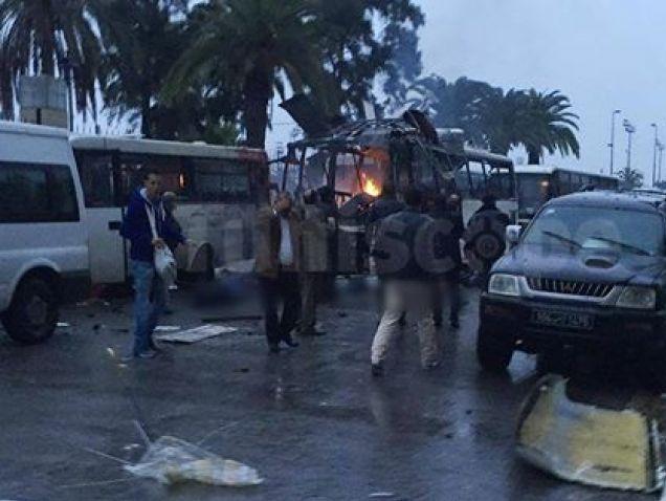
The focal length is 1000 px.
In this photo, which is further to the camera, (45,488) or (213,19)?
(213,19)

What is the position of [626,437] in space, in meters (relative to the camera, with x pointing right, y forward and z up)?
(2.02, 6.88, -1.28)

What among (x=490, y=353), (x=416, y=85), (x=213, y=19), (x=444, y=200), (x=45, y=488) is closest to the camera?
(x=45, y=488)

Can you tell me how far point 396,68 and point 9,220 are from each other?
38.1 m

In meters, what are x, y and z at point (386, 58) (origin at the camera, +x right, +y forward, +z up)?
(2.38, 44.22, 8.47)

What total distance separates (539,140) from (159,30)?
26.9 metres

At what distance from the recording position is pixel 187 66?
29781mm

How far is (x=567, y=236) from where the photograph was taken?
10.1m

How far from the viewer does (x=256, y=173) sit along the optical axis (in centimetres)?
2050

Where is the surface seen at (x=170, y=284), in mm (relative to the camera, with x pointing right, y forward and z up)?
(-1698, 10461, -355)

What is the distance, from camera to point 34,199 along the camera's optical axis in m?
10.9

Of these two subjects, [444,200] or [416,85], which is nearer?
[444,200]

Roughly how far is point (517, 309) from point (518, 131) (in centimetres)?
4925

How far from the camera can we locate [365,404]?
8.28 m

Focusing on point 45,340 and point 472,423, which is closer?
point 472,423

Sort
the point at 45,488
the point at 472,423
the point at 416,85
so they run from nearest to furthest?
the point at 45,488
the point at 472,423
the point at 416,85

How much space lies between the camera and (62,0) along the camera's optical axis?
2794cm

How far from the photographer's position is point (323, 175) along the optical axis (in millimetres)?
19125

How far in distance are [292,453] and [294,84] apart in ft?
77.8

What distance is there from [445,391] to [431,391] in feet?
0.41

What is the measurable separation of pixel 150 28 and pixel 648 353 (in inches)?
1258

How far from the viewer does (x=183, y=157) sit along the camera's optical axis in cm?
1817

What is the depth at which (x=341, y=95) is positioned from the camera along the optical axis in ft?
122
